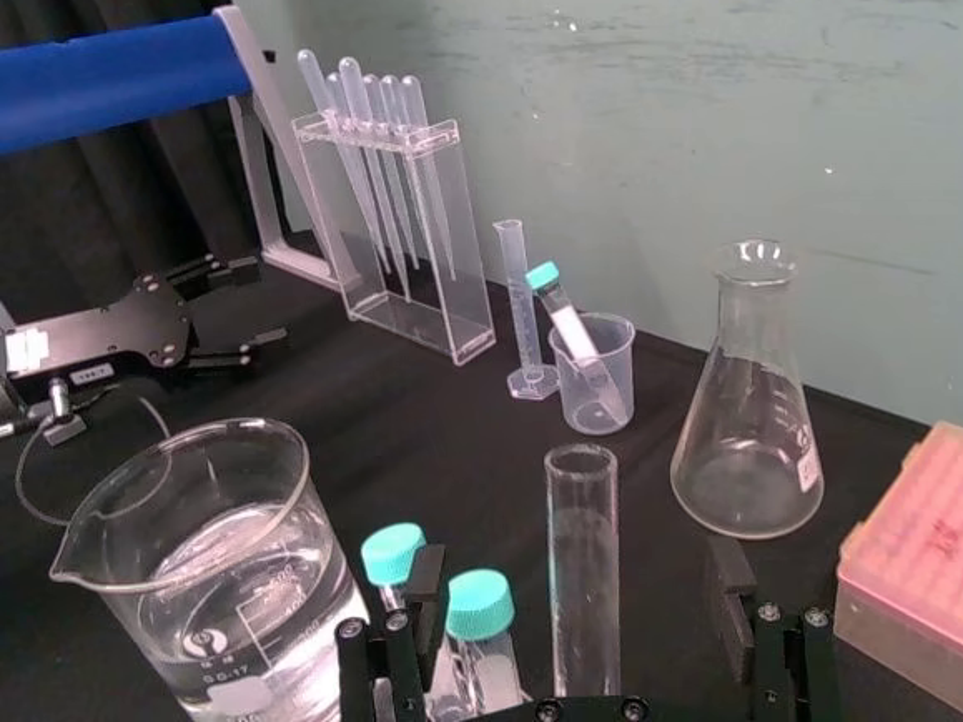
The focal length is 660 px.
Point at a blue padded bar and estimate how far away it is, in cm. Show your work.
Position in the image: (83, 85)
Opposite edges: (105, 33), (126, 122)
Apparent size = sqrt((126 - 105)^2 + (122 - 33)^2) = 91 px
Actual size: about 7.1 cm
Distance = focal length * actual size / apparent size = 660 * 7.1 / 91 = 51.5 cm
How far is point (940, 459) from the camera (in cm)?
32.0
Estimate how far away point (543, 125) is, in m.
0.909
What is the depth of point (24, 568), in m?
0.411
